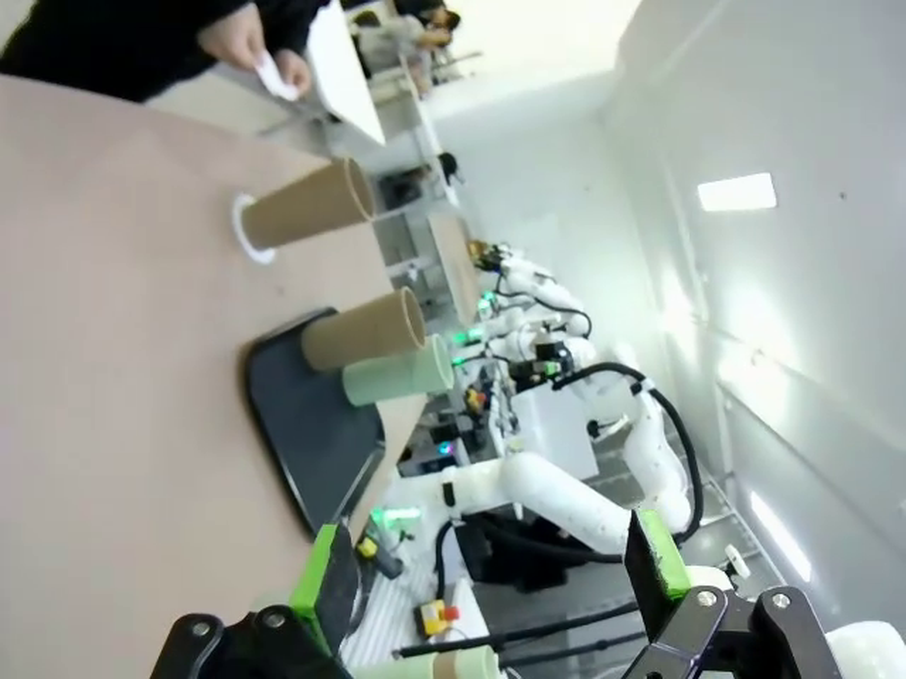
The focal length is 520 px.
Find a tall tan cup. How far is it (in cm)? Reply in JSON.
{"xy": [385, 326], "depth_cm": 65.7}
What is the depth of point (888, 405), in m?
1.755
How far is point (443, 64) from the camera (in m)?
3.765
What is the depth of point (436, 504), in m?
1.126
